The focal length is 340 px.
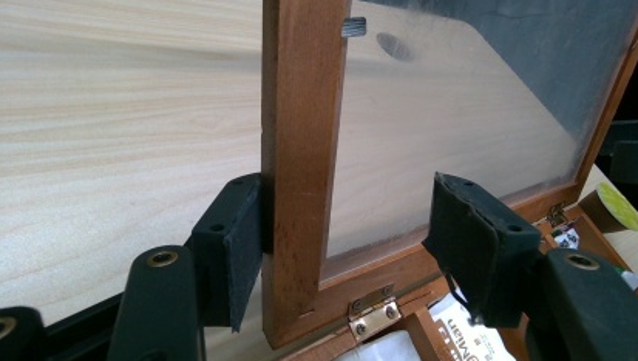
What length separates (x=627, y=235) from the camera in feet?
1.22

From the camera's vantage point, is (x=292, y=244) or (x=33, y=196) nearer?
(x=292, y=244)

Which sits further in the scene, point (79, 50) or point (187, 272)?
point (79, 50)

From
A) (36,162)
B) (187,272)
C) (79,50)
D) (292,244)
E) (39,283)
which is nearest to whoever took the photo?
(187,272)

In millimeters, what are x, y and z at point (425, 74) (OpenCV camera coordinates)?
(33, -33, 103)

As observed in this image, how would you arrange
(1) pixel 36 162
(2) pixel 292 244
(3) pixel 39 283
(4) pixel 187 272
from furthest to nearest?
(1) pixel 36 162 > (3) pixel 39 283 > (2) pixel 292 244 > (4) pixel 187 272

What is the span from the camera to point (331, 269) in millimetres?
102

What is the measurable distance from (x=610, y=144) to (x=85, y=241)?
0.33 m

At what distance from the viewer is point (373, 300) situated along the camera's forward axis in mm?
130

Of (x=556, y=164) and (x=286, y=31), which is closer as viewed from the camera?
(x=286, y=31)

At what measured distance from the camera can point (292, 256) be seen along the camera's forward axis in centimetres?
9.0

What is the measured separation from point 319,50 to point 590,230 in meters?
0.27

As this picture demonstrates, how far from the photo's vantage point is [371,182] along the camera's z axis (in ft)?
0.34

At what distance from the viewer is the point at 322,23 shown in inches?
2.83

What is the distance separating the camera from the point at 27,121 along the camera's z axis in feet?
0.54

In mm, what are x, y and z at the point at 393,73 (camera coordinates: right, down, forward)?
(21, -31, 96)

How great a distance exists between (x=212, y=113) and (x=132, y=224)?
89mm

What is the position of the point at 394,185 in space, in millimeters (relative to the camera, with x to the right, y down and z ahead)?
(25, 2, 113)

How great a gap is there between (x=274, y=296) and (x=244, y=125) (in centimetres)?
15.3

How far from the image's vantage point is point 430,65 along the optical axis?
10.3 centimetres

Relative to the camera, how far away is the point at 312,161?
82 millimetres

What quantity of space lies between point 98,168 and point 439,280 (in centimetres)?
17.4
